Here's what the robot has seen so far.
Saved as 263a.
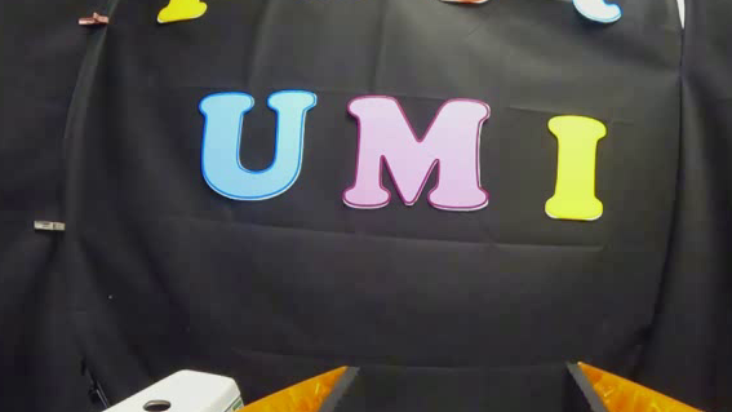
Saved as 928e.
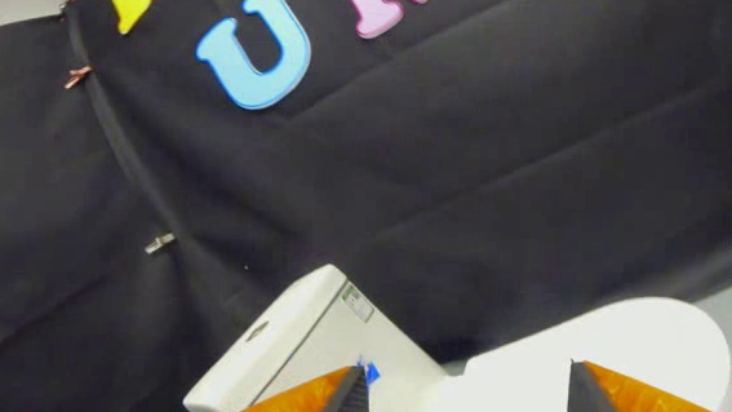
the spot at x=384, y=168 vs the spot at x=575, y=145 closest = spot at x=575, y=145
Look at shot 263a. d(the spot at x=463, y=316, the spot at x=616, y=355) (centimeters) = 47
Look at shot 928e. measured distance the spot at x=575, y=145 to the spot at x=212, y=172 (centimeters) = 99
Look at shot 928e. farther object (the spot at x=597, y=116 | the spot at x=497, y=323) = spot at x=497, y=323
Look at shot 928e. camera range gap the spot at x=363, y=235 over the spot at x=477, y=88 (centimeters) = 27
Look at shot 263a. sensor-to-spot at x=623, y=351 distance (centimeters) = 96
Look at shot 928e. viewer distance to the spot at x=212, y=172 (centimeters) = 121
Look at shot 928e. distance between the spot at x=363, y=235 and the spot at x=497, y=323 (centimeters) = 47
